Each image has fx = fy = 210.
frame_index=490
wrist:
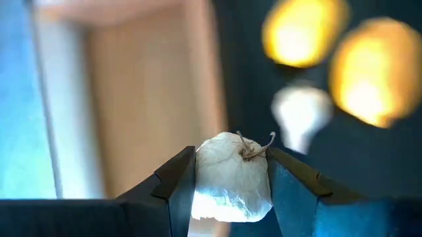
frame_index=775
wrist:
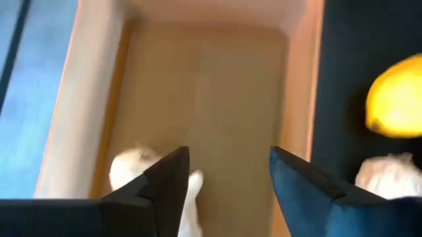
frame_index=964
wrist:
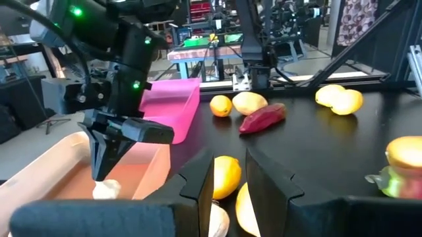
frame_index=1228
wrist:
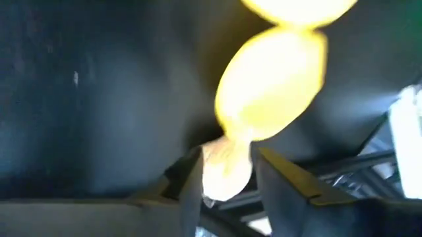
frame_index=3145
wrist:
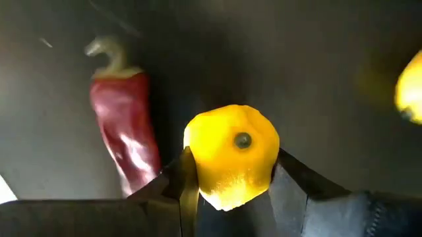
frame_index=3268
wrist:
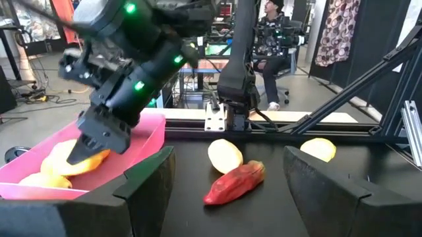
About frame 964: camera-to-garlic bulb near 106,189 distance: 29.9 cm
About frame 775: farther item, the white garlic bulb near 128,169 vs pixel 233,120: pixel 233,120
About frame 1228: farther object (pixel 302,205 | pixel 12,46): pixel 12,46
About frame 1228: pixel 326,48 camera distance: 16.0 cm
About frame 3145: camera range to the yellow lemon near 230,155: 8.3 cm
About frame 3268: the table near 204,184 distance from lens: 37.7 cm
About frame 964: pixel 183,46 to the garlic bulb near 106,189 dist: 165.0 cm
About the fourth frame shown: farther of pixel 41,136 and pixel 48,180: pixel 48,180
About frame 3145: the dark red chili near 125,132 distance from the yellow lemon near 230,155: 8.4 cm
